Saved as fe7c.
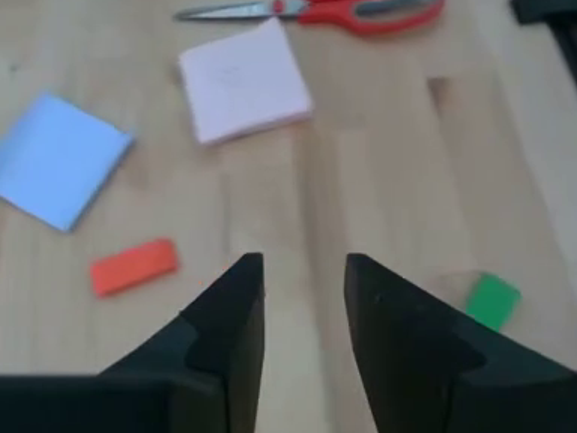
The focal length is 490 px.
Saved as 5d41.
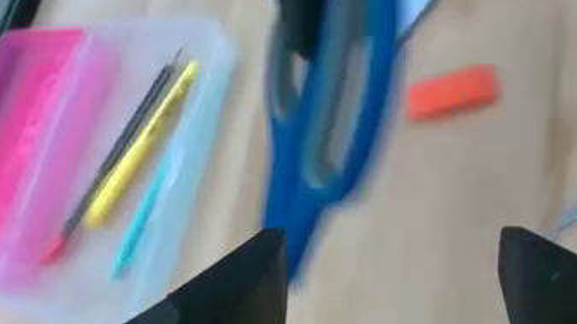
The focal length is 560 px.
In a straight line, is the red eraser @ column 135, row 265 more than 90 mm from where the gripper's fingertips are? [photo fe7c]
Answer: yes
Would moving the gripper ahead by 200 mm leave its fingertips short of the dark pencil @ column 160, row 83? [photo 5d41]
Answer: yes
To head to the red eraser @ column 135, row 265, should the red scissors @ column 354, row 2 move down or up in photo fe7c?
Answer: down
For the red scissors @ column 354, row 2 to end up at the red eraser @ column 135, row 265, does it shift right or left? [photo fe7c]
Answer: left
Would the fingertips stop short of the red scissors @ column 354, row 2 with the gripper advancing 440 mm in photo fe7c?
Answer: no
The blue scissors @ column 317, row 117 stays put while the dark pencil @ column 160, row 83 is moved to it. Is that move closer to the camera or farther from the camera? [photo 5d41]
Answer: closer
